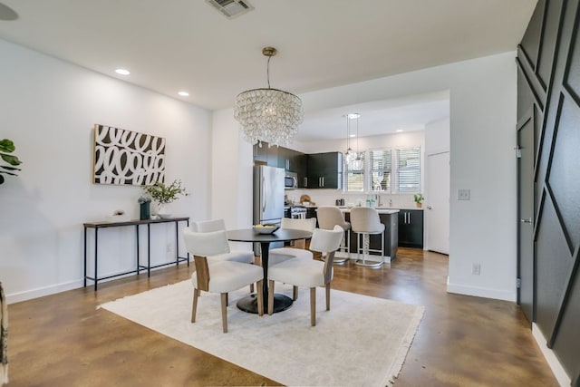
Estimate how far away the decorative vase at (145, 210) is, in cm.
412.9
